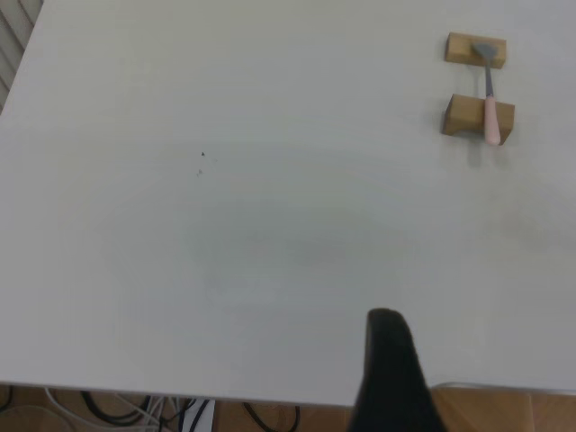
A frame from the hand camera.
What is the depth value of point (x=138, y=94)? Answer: 23.6 inches.
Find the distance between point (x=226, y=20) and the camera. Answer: 25.6 inches.
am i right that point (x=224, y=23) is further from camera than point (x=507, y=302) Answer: Yes.
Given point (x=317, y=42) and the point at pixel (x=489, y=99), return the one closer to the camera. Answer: The point at pixel (x=489, y=99).
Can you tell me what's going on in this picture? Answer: A camera looks down on a white tabletop where a small pink-handled utensil lies across two brown blocks, with a blurry dark gripper part at the bottom and cables visible below the table's edge.
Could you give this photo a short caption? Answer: A small utensil rests across two blocks on a mostly bare white table.
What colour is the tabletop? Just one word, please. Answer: White
